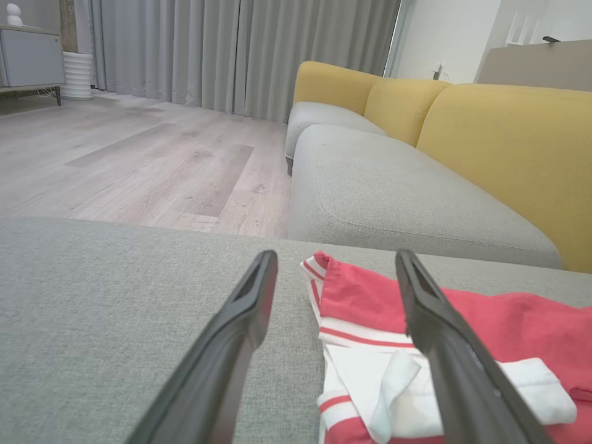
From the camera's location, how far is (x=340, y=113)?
208.5cm

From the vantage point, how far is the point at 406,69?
2.60 meters

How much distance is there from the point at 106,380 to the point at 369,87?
2.72 m

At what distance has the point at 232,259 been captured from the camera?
297 mm

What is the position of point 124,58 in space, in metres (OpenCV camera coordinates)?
(-1.688, -1.619, 3.209)

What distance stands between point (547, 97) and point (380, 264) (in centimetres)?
85.9

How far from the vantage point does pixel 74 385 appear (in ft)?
0.54

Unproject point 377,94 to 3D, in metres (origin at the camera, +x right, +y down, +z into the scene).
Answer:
(0.622, -0.978, 2.273)

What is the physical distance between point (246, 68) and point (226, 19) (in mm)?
460

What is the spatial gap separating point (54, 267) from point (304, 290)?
20.1 centimetres

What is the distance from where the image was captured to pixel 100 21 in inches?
120.97

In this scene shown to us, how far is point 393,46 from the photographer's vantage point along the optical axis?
9.984 feet

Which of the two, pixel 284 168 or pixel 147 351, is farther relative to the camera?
pixel 284 168

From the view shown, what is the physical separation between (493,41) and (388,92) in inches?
27.35

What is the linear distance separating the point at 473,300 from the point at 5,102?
119.73 inches

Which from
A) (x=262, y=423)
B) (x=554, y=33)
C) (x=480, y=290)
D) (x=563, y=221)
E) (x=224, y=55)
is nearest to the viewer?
(x=262, y=423)

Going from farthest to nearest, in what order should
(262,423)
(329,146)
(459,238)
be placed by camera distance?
(329,146), (459,238), (262,423)

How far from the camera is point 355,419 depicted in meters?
0.14

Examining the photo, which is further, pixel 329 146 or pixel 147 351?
pixel 329 146

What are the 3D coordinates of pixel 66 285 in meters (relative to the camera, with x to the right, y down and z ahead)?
(-0.168, 0.047, 0.236)

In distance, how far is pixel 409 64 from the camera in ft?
8.38

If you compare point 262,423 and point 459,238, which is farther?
point 459,238

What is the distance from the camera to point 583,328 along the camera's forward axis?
0.678 feet
